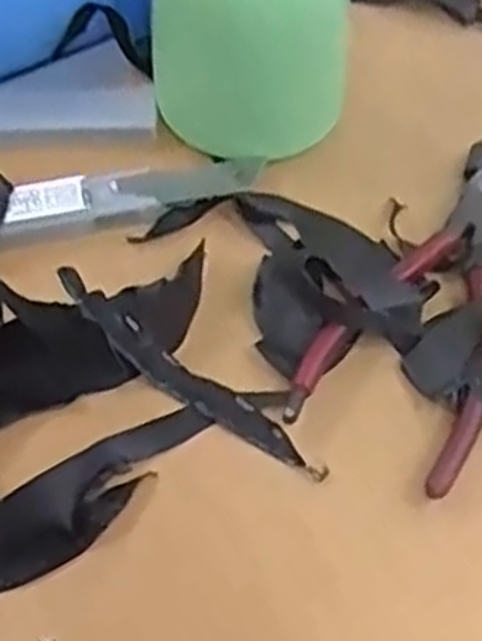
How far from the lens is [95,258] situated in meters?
0.399

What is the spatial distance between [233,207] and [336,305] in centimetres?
7.1

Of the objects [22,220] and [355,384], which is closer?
[355,384]

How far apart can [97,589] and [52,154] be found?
0.669 ft

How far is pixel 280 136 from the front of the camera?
431mm

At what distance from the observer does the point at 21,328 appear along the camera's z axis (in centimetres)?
34.8

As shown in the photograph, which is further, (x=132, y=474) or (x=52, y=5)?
(x=52, y=5)

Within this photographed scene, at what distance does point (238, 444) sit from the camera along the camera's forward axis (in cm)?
34.3

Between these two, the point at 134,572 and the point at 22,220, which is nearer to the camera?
the point at 134,572

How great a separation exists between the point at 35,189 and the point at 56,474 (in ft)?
0.442

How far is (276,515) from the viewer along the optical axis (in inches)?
12.81

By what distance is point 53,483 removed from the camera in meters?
0.319

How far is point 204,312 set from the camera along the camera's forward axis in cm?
38.0

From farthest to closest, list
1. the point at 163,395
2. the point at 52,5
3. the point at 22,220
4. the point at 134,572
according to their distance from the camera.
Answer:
the point at 52,5 > the point at 22,220 > the point at 163,395 > the point at 134,572

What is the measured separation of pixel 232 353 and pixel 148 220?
7.0 cm

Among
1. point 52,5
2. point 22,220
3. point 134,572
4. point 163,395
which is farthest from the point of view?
point 52,5

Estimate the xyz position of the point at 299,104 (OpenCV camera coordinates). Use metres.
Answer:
(0.026, -0.091, 0.422)

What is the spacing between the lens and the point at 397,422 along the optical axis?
1.138 feet

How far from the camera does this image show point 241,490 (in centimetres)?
33.2

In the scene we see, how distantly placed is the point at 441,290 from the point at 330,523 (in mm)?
109

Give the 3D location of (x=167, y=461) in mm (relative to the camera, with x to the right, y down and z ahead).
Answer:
(-26, 50, 339)

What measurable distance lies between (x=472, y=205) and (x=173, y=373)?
14.3 centimetres

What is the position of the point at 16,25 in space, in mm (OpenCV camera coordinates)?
(-101, -133, 461)
